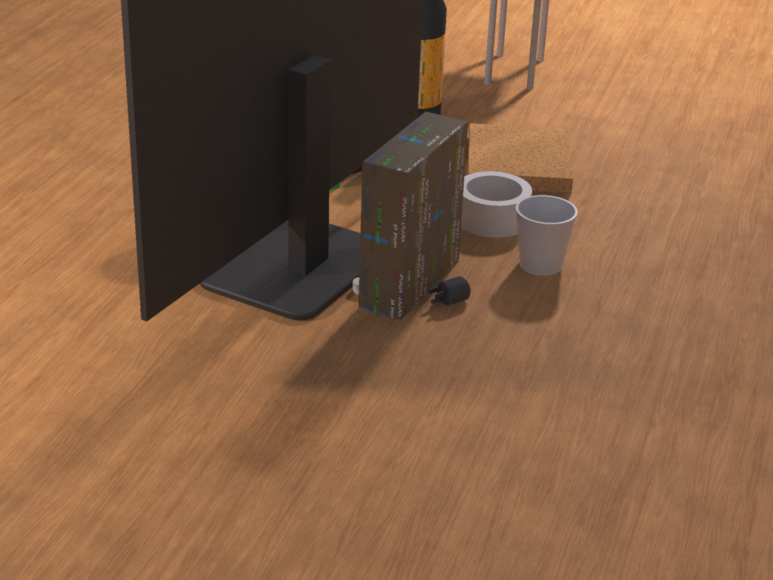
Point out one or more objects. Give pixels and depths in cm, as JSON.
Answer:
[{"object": "cup", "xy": [543, 232], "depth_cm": 179.2}, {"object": "box", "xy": [411, 214], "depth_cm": 167.2}]

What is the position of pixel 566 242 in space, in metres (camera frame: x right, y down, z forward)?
(0.228, -0.061, 1.815)

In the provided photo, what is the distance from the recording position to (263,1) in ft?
5.187

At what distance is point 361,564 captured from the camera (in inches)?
53.39

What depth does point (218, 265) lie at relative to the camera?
1654 millimetres

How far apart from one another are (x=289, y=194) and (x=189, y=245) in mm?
199

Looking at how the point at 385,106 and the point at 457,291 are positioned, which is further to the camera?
the point at 385,106

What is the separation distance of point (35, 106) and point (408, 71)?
0.645m

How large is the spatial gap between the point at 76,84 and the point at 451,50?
0.643 meters

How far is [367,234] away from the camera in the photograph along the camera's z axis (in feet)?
5.561

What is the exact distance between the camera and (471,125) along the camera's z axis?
2.167 metres

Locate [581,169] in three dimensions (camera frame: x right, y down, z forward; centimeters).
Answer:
(28.6, -17.7, 210.5)

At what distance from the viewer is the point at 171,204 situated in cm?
153.5

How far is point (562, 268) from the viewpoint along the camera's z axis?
1852mm

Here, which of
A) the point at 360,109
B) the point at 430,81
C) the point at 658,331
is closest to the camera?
the point at 658,331

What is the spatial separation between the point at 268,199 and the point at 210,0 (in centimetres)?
29.6

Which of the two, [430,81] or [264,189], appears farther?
[430,81]

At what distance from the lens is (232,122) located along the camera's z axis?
159.4cm
